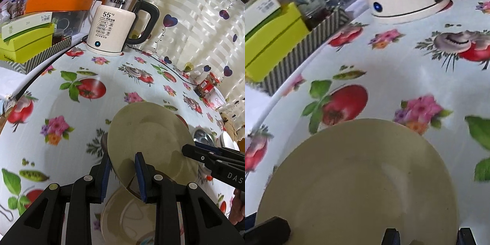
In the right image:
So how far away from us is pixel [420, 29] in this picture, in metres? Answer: 0.349 metres
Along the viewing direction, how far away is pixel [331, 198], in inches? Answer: 6.3 inches
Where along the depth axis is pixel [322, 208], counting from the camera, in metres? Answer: 0.159 metres
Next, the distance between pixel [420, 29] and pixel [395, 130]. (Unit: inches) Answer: 9.9 inches
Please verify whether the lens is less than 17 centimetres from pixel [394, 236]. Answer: Yes
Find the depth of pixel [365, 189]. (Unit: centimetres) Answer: 15.2 centimetres
